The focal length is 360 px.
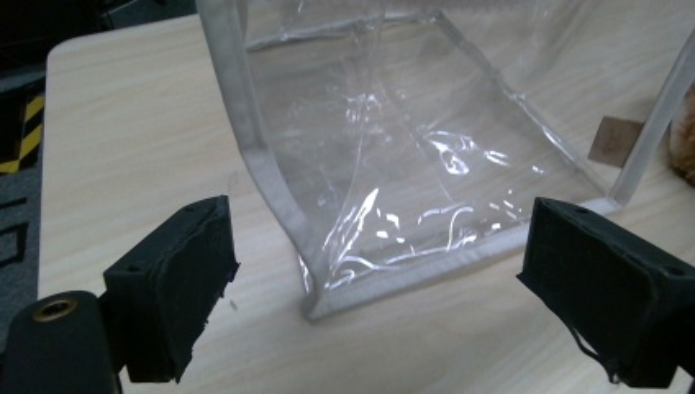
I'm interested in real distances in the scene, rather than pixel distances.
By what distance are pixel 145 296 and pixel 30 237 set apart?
3.804 ft

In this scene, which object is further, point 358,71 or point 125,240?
point 358,71

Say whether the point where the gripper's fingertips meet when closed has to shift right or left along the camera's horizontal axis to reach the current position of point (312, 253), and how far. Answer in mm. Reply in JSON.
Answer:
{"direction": "left", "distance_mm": 29}

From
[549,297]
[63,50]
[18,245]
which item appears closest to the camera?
[549,297]

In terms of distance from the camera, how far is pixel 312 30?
1.104ft

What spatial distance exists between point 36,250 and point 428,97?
1068 millimetres

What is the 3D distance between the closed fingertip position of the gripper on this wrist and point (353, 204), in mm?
107

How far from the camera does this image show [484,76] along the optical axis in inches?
11.79

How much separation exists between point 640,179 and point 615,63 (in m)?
0.139

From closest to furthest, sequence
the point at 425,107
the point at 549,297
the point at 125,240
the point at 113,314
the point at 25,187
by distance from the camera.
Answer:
the point at 113,314 → the point at 549,297 → the point at 125,240 → the point at 425,107 → the point at 25,187

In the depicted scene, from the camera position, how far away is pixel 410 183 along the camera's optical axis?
0.231 metres

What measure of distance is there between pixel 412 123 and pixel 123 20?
5.894 ft

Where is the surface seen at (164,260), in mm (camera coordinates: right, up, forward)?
(-34, -12, 66)

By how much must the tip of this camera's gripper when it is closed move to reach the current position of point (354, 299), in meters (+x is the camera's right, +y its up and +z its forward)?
(-0.006, -0.046, 0.073)

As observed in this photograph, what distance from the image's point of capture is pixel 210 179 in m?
0.229

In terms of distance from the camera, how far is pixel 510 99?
0.282m

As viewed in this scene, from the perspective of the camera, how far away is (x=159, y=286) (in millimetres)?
63

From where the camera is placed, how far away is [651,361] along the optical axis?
0.062 metres

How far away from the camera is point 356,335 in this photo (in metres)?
0.175

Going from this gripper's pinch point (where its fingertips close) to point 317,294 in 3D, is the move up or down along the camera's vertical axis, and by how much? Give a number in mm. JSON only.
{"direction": "down", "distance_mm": 44}

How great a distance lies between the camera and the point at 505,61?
1.025 feet

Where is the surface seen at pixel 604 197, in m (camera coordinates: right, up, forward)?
(0.165, 0.000, 0.227)

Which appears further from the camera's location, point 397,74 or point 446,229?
point 397,74

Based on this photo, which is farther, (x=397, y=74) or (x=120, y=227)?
(x=397, y=74)

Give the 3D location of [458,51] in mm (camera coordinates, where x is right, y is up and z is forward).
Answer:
(100, 131, 320)

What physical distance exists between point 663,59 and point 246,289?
400 mm

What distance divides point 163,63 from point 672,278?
1.143 ft
